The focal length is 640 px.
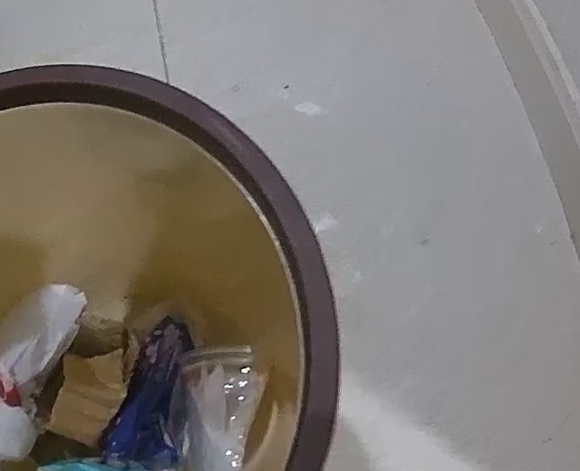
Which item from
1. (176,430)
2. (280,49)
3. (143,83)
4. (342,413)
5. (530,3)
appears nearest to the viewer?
(143,83)

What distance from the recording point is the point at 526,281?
1.601ft

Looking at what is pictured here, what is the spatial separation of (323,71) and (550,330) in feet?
0.950

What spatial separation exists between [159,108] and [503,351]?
33.6 cm

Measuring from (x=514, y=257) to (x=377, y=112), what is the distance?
0.545 feet

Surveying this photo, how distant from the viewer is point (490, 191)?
51.6cm

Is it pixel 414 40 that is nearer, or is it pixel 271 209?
pixel 271 209

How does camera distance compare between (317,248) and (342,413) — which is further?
(342,413)

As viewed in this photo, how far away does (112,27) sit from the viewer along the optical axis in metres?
0.583

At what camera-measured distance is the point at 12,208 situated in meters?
0.317

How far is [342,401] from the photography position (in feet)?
1.492

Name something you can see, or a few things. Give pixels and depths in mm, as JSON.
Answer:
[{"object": "white bag", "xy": [15, 379], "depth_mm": 358}]

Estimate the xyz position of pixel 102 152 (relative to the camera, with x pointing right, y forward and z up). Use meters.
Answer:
(-0.086, 0.290, 0.040)

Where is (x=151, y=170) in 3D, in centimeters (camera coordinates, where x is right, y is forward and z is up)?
(-6.4, 29.4, 3.1)

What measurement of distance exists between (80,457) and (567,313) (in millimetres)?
380

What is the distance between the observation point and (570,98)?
470mm

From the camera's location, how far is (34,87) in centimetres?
25.0

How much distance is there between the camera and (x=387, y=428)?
17.63 inches
